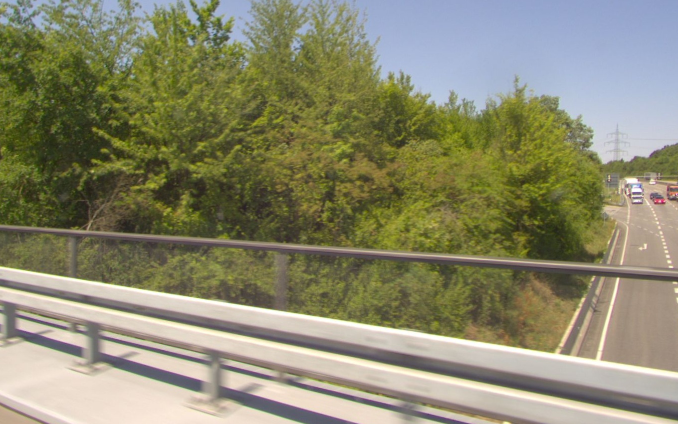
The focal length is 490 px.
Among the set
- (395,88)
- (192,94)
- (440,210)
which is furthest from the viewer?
(395,88)

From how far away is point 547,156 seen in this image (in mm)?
27108

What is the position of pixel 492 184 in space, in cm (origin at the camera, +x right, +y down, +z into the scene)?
(734, -131, 2464)

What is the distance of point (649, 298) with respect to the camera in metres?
34.3

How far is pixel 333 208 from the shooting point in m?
20.2

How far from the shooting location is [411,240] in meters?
17.1

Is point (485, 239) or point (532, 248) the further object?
point (532, 248)

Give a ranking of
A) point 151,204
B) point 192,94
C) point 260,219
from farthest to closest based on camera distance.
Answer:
point 260,219, point 151,204, point 192,94

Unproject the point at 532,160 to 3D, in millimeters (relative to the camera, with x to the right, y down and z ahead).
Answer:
(10209, -2678, 27296)

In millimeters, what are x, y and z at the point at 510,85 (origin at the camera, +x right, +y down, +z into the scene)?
(9951, -7151, 29746)

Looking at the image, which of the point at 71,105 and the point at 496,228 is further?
the point at 496,228

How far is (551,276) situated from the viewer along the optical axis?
3121 centimetres

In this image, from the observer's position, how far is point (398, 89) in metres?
28.6

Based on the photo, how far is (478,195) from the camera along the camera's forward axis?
23865 mm

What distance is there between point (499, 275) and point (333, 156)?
8246 mm

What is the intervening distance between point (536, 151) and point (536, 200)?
292cm

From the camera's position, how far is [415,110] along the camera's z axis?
29833 millimetres

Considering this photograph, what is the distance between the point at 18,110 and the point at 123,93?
11.0ft

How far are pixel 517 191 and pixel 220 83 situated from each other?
55.5ft

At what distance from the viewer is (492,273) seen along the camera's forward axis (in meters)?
21.0

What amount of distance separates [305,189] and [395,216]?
15.5 feet

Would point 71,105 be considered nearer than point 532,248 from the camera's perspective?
Yes

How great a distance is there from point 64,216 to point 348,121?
46.2ft
